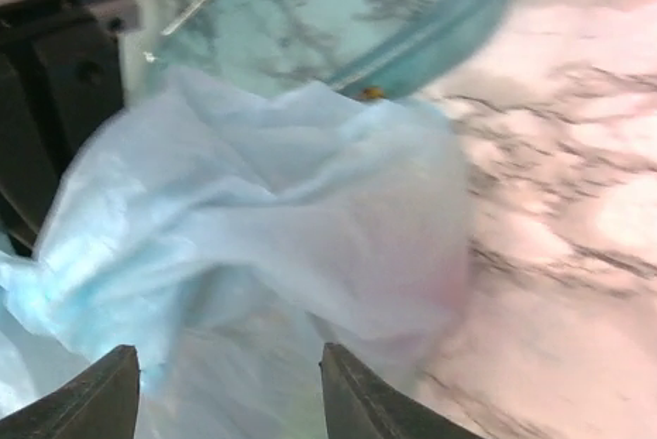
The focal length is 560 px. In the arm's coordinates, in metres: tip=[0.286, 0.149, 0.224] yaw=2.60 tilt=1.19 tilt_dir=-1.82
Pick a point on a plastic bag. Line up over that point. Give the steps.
Plastic bag: pixel (230, 230)
Going straight down, the gripper lands at: (459, 379)
Error right in the image ~ -0.013 m
Error up in the image ~ 0.043 m
Image right, in the arm's axes = (cos(yaw), sin(yaw)) = (cos(2.60), sin(2.60)) = (-0.857, 0.516)
Image up, in the arm's axes = (-sin(yaw), cos(yaw)) = (-0.516, -0.857)
Move = error right * image right + error up * image up = -0.013 * (-0.857, 0.516) + 0.043 * (-0.516, -0.857) = (-0.011, -0.044) m
Target = tip + move = (0.286, 0.149) + (-0.011, -0.044) = (0.275, 0.105) m
Distance to move = sqrt((-0.011)**2 + (-0.044)**2) = 0.045 m
Lined up to begin with (within 0.02 m)? 0.045 >= 0.02, so no
